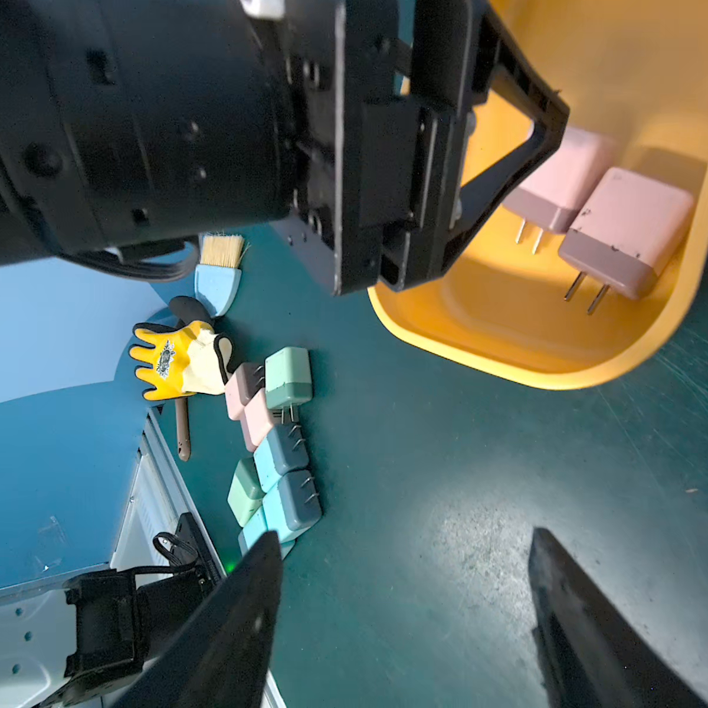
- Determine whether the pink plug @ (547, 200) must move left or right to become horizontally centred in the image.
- left
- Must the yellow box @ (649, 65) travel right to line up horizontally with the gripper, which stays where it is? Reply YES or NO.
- NO
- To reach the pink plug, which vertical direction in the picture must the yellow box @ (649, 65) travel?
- down
